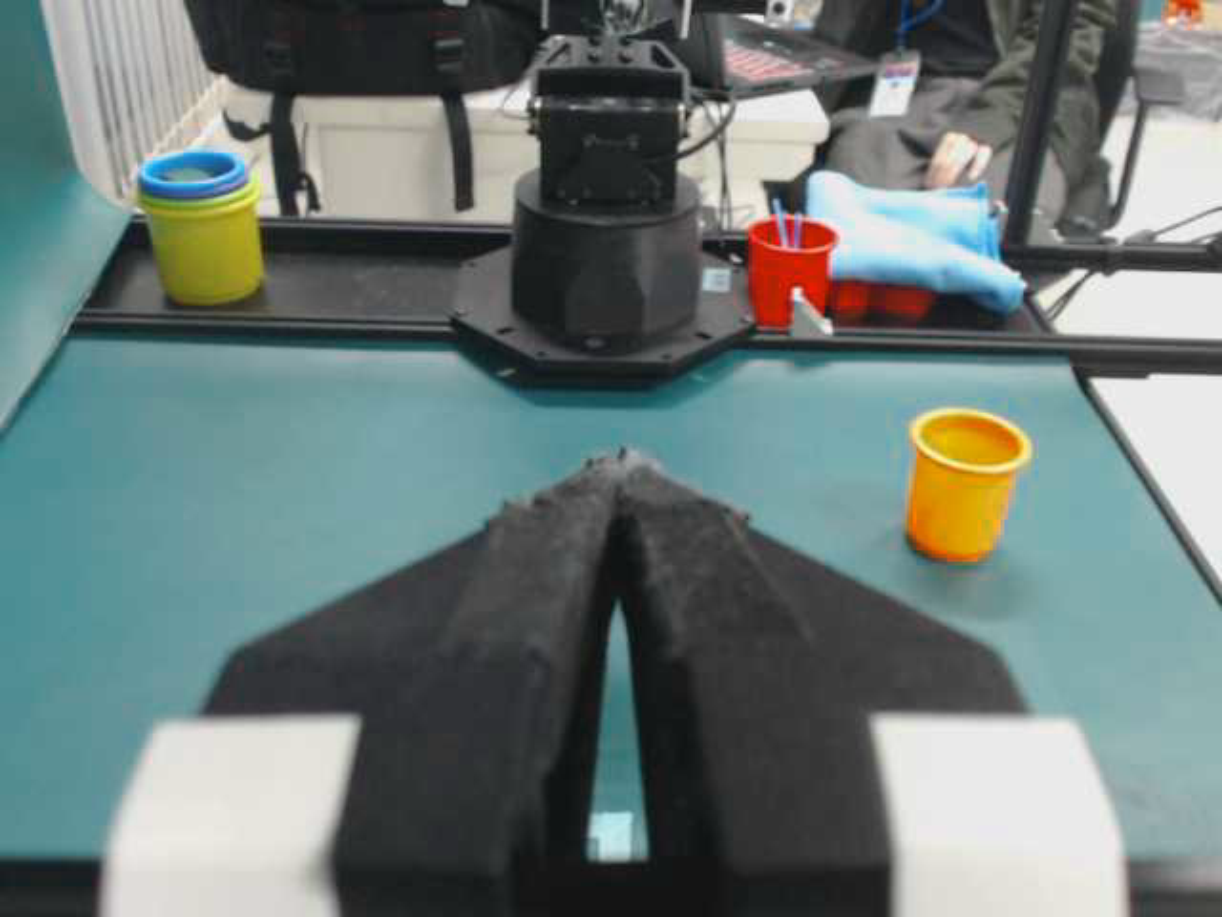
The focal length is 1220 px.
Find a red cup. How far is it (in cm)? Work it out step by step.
Position in the image: (793, 270)
Endpoints: (749, 273), (829, 273)
Apparent span = 829 − 749 = 80 px
Physical span ≈ 5.4 cm
Distance = focal length × physical span / apparent span = 1220 × 5.4 / 80 = 82.3 cm
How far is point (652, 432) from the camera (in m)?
0.730
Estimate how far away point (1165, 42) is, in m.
2.845
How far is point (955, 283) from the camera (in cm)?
85.3
